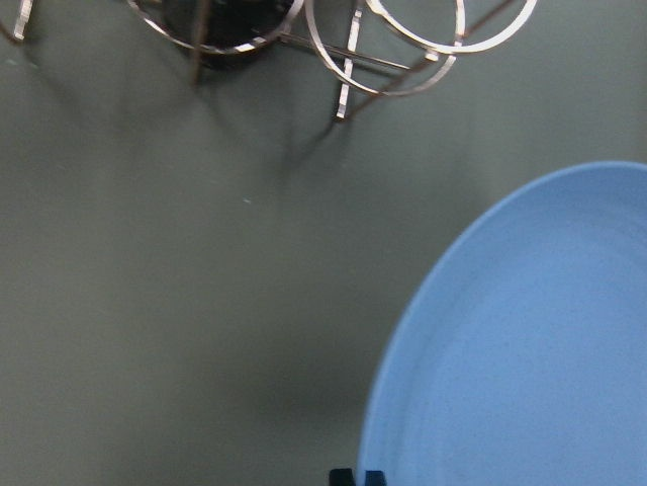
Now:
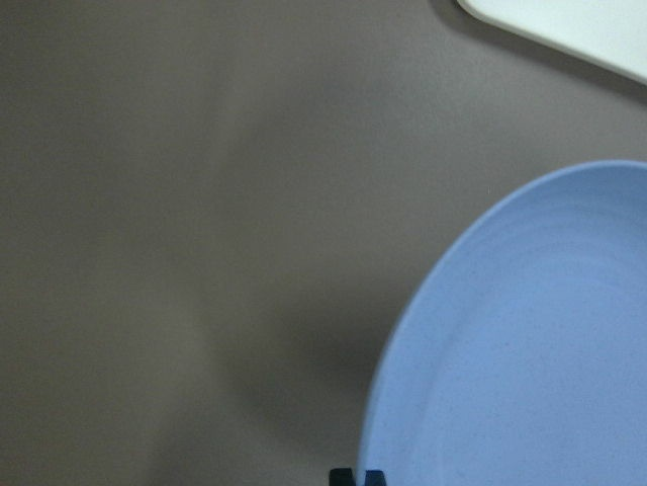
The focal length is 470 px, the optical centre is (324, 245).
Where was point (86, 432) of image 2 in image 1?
out of view
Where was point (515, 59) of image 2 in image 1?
out of view
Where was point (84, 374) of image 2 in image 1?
out of view
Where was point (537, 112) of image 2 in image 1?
out of view
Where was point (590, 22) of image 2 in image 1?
out of view
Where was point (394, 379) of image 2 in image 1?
moved
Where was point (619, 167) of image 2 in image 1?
moved
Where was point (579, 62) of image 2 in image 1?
out of view
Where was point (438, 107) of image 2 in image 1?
out of view
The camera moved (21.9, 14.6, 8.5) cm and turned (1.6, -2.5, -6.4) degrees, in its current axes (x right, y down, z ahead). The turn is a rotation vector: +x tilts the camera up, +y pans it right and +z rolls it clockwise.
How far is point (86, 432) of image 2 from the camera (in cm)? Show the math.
Match in image 1: out of view, so can't triangulate
Estimated depth ≈ 23.2 cm
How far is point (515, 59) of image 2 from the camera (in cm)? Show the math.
Match in image 1: out of view, so can't triangulate
Estimated depth ≈ 29.0 cm
